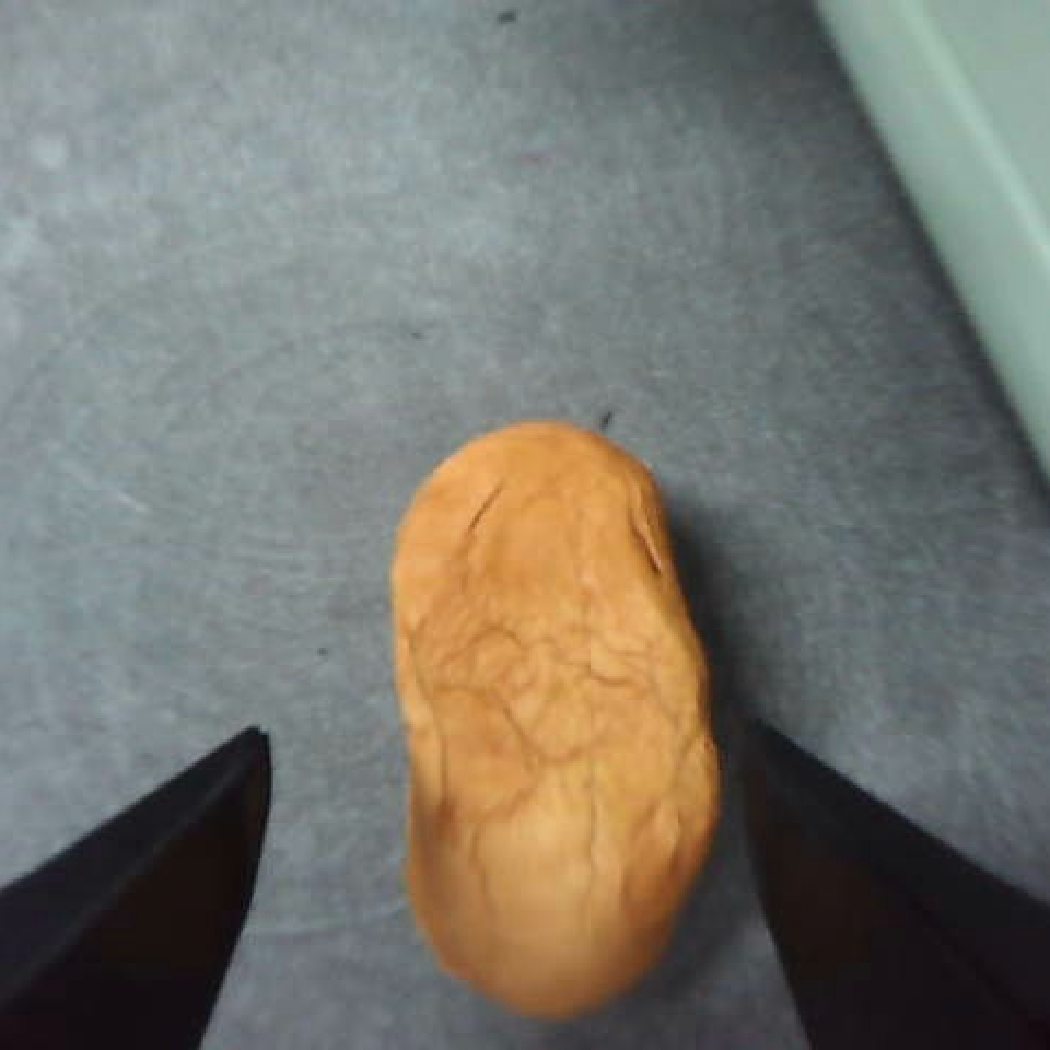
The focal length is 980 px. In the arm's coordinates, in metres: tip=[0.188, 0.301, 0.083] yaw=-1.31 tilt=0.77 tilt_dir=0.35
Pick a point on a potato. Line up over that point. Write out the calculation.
Potato: at (545, 646)
Spot straight below the gripper: (518, 778)
Gap right in the image ≈ 0.004 m
Gap up in the image ≈ 0.019 m
Image right, in the arm's axes = (cos(yaw), sin(yaw)) = (cos(-1.31), sin(-1.31)) = (0.258, -0.966)
Image up, in the arm's axes = (-sin(yaw), cos(yaw)) = (0.966, 0.258)
Move = gap right · image right + gap up · image up = 0.004 · (0.258, -0.966) + 0.019 · (0.966, 0.258) = (0.019, 0.001) m
New position = tip + move = (0.188, 0.301) + (0.019, 0.001) = (0.207, 0.302) m
Length of the move = √(0.019² + 0.001²) = 0.019 m
Lined up before the move (within 0.02 m)? 0.019 < 0.02, so yes
